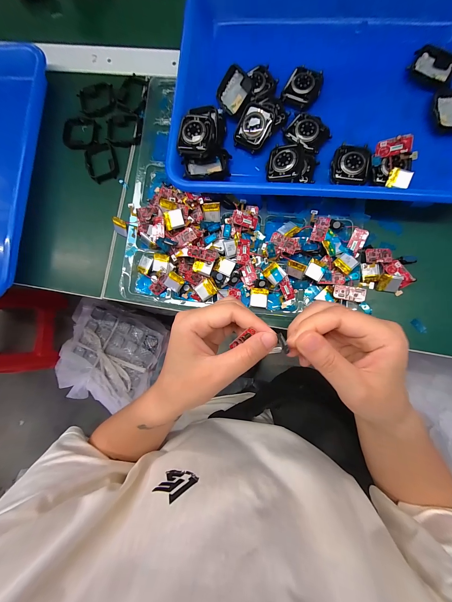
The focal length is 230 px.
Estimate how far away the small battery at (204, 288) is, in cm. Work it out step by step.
Endpoints: (197, 295), (214, 283)
Real size ≈ 2.3 cm
Size in pixels = √((214 − 197)² + (295 − 283)²) = 21 px
Distance from the camera = focal length × real size / size in pixels = 230 × 2.3 / 21 = 25.2 cm
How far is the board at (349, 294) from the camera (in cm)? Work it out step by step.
Endpoints: (333, 290), (365, 297)
Real size ≈ 3.4 cm
Size in pixels = √((365 − 333)² + (297 − 290)²) = 33 px
Distance from the camera = focal length × real size / size in pixels = 230 × 3.4 / 33 = 23.7 cm
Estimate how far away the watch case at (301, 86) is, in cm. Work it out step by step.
Endpoints: (311, 69), (292, 107)
Real size ≈ 4.7 cm
Size in pixels = √((311 − 292)² + (107 − 69)²) = 42 px
Distance from the camera = focal length × real size / size in pixels = 230 × 4.7 / 42 = 25.7 cm
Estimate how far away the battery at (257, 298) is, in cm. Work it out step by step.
Endpoints: (259, 288), (259, 307)
Real size ≈ 2.1 cm
Size in pixels = 307 − 288 = 19 px
Distance from the camera = focal length × real size / size in pixels = 230 × 2.1 / 19 = 25.4 cm
